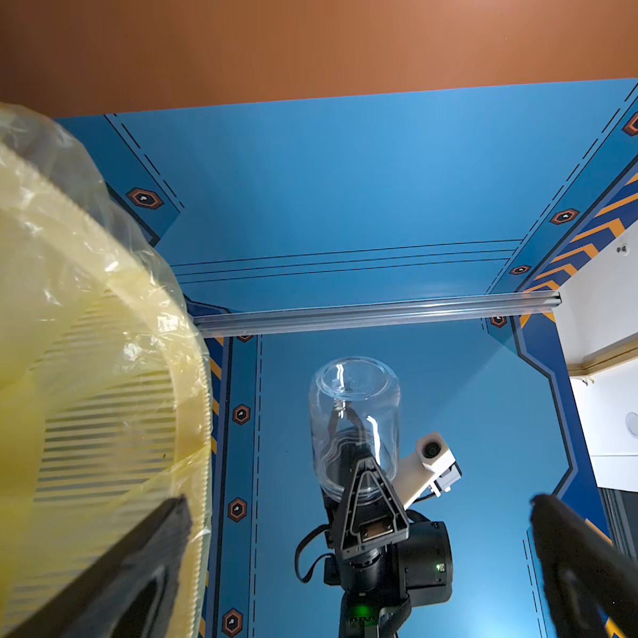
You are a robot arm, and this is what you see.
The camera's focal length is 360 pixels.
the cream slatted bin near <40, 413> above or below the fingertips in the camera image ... above
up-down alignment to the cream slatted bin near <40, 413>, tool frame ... 6.2 cm down
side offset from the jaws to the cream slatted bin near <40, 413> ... 19.8 cm to the left
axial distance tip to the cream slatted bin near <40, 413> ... 10.7 cm
